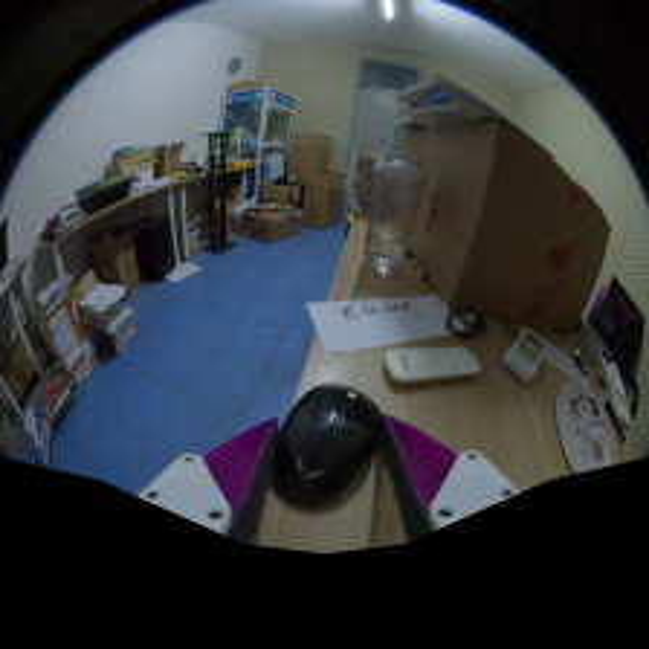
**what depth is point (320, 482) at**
It's 13.9 centimeters away.

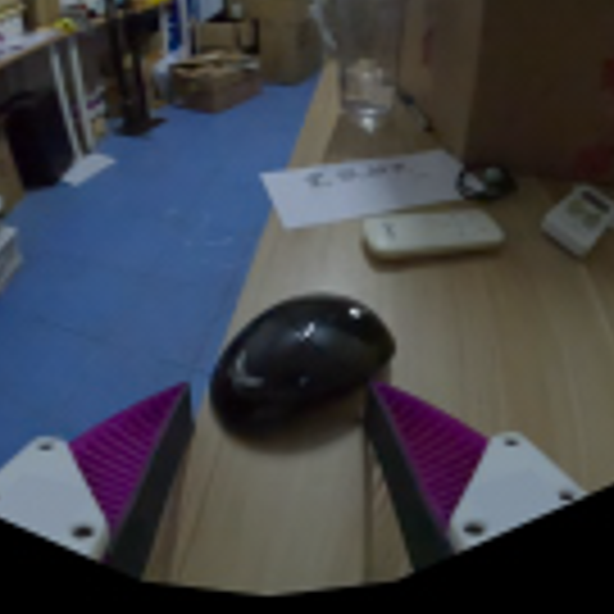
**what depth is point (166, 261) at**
It's 136.2 centimeters away.

